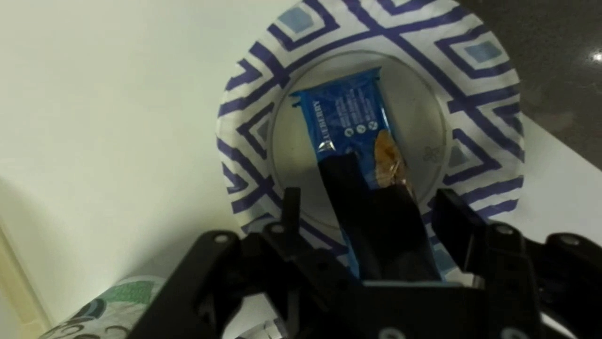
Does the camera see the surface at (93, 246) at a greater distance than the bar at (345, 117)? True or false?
True.
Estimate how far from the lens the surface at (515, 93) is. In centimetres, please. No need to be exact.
16 centimetres.
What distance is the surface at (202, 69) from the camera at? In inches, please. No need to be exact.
7 inches.
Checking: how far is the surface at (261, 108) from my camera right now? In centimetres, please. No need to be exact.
17 centimetres.
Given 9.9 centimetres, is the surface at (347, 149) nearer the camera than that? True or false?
False.
